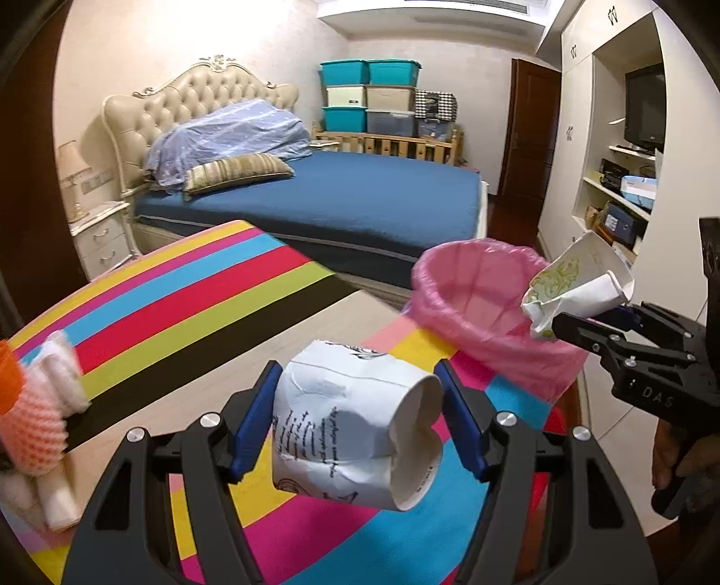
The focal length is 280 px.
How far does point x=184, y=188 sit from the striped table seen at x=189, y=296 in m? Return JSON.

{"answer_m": 1.156}

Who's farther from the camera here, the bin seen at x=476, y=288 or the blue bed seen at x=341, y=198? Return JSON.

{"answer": "blue bed"}

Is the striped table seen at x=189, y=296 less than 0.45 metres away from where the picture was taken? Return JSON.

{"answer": true}

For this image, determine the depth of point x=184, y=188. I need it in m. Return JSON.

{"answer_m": 1.089}

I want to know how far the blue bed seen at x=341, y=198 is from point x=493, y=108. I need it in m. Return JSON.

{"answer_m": 3.233}

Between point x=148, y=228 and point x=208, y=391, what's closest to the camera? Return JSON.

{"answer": "point x=208, y=391"}

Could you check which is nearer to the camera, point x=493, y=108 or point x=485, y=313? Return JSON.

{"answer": "point x=485, y=313"}

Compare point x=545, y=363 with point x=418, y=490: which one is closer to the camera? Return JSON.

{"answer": "point x=418, y=490"}

